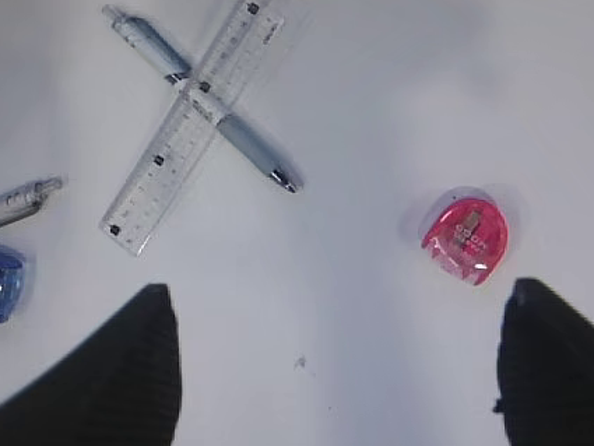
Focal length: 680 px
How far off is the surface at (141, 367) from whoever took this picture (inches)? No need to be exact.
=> About 4 inches
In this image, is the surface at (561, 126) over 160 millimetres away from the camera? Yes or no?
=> Yes
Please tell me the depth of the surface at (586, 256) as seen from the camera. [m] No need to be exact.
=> About 0.34 metres
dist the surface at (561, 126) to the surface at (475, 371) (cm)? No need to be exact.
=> About 13 centimetres
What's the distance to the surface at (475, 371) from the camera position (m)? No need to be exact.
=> About 0.36 metres
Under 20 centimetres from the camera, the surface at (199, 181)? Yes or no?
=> No
